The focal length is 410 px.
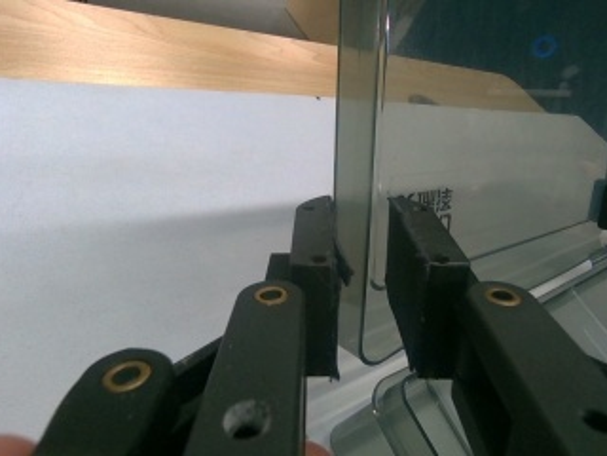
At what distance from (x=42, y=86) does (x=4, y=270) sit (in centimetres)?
8.3

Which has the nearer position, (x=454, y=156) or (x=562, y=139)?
(x=454, y=156)

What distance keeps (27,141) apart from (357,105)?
0.117m

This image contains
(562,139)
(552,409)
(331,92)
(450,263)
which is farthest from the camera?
(331,92)

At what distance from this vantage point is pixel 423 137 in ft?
0.479

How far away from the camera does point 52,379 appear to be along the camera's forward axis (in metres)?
0.104

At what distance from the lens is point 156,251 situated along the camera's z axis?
0.452ft

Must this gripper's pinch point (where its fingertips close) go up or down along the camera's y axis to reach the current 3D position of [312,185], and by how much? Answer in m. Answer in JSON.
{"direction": "up", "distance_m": 0.022}

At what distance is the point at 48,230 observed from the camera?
0.418 feet

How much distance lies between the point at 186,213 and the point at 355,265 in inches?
3.01

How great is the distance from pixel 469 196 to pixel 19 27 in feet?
0.755

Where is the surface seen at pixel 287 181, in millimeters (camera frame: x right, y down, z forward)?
(-7, -21, 187)

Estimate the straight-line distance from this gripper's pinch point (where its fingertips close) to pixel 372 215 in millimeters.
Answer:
11

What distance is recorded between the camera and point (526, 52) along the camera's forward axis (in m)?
0.171

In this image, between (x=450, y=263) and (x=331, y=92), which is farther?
(x=331, y=92)

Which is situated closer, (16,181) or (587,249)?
(16,181)

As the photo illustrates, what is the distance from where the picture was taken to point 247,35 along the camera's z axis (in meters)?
0.302

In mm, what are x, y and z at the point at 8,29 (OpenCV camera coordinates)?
(-143, -96, 204)

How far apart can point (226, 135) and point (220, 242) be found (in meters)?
0.060

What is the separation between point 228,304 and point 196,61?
6.99 inches

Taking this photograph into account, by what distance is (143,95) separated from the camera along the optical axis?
0.595ft

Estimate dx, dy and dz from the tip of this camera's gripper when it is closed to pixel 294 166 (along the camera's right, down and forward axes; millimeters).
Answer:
(-18, -31, 84)

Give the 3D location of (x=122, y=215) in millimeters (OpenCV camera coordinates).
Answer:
(-61, -4, 141)

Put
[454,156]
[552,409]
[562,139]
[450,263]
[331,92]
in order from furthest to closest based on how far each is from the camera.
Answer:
[331,92] > [562,139] > [454,156] > [450,263] > [552,409]

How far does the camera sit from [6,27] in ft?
0.670

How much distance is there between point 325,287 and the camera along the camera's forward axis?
80mm

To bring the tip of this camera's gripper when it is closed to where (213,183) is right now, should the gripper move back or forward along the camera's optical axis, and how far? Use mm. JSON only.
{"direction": "forward", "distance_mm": 56}
